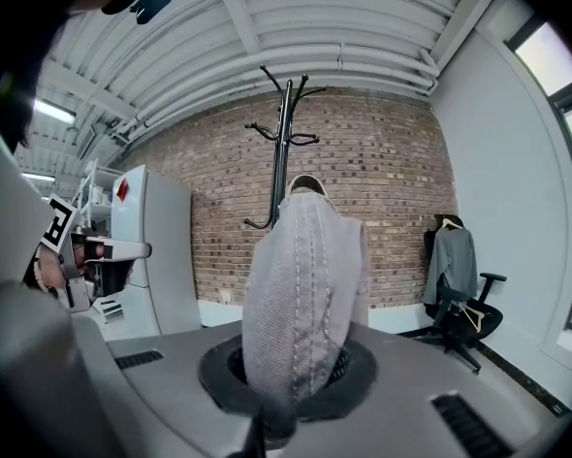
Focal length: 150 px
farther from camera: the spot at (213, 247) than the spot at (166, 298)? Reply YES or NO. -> YES
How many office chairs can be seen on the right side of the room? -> One chair
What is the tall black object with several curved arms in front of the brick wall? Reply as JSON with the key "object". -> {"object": "coat rack"}
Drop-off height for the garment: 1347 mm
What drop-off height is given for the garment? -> 1347 mm
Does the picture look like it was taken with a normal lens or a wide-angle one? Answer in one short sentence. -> It looks like a wide-angle fisheye lens, since straight lines appear curved.
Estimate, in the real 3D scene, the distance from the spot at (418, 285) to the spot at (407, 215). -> 655 mm
